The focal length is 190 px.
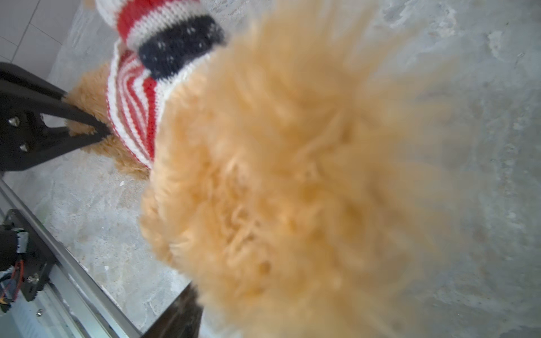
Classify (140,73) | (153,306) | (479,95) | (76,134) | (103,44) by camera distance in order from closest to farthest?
1. (140,73)
2. (479,95)
3. (76,134)
4. (153,306)
5. (103,44)

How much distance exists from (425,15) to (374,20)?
4.0 centimetres

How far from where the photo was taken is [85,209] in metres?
0.31

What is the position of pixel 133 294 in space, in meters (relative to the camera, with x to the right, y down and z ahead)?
(-0.158, 0.131, 0.237)

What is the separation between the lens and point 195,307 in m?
0.08

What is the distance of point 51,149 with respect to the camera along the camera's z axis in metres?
0.17

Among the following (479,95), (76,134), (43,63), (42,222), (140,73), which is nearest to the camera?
(140,73)

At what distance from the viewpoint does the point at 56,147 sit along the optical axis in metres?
0.17

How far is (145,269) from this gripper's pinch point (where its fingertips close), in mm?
208

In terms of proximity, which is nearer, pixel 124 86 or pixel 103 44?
pixel 124 86

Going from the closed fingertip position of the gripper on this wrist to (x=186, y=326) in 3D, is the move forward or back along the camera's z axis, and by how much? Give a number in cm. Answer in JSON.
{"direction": "back", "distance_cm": 2.3}

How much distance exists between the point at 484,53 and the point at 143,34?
0.24m

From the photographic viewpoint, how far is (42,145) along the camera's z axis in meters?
0.17

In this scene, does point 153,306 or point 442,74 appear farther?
point 153,306

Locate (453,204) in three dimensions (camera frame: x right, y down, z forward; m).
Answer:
(0.141, 0.015, 0.139)

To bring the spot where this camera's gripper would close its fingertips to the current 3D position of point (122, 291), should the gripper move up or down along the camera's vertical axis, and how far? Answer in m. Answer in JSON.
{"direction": "down", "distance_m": 0.081}

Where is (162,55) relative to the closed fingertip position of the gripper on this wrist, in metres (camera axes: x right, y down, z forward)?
(-0.051, -0.114, 0.007)

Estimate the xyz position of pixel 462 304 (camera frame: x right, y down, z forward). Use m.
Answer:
(0.137, 0.077, 0.128)

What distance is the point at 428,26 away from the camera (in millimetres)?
167

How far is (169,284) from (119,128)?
0.17 m

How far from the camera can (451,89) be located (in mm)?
153

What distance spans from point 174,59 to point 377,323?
0.13m

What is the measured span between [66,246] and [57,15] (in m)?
0.57

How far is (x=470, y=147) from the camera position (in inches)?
5.57

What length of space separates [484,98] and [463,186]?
0.217 ft

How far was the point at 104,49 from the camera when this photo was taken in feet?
1.25

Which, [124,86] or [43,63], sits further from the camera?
[43,63]
